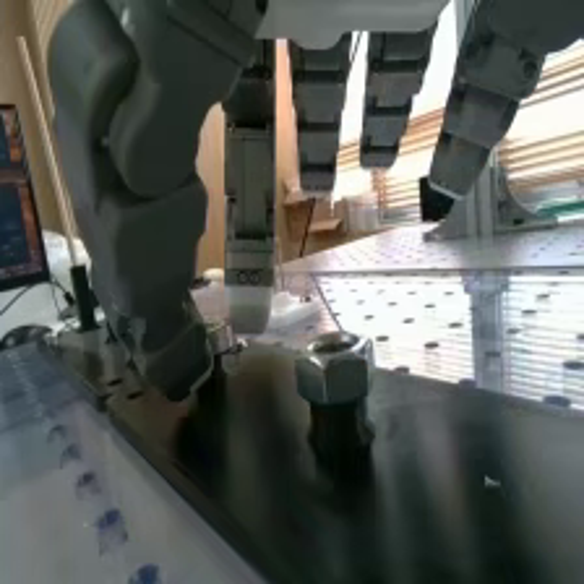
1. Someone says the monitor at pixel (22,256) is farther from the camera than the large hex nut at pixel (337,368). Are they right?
yes
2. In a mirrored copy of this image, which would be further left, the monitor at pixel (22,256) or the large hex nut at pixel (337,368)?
the large hex nut
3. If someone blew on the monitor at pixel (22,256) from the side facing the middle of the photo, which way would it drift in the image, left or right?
left
